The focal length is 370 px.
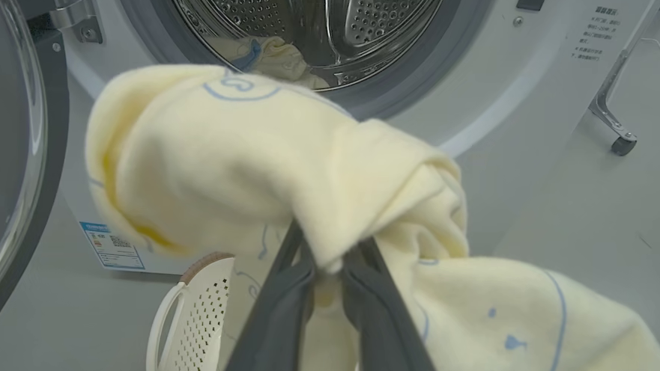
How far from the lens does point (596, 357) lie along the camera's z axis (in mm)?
119

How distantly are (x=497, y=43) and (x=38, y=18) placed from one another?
0.394m

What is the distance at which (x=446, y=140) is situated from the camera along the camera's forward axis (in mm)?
419

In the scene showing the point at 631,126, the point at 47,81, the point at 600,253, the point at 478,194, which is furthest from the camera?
the point at 631,126

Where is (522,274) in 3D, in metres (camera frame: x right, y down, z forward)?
(0.057, 0.027, 0.111)

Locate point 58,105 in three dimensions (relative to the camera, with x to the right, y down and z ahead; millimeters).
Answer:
(-241, -71, 318)

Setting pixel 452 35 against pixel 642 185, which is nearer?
pixel 452 35

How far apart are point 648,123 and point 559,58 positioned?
1.095 metres

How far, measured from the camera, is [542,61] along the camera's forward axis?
340 millimetres

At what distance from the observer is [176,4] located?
1.170ft

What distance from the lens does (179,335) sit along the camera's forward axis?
0.463 m

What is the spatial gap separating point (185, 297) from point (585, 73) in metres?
0.513

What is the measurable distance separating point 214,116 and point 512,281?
0.317 ft

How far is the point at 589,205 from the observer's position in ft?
2.733

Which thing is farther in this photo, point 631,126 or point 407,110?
point 631,126

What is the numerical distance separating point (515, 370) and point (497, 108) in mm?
323

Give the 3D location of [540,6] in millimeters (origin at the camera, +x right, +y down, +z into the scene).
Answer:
(186, -159, 315)

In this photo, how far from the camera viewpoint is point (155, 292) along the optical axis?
23.80 inches

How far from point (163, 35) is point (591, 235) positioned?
2.825ft

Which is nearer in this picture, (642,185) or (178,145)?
(178,145)

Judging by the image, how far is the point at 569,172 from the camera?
914 mm

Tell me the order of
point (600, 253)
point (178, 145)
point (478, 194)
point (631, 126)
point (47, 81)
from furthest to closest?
point (631, 126)
point (600, 253)
point (478, 194)
point (47, 81)
point (178, 145)

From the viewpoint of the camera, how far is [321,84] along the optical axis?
431 mm
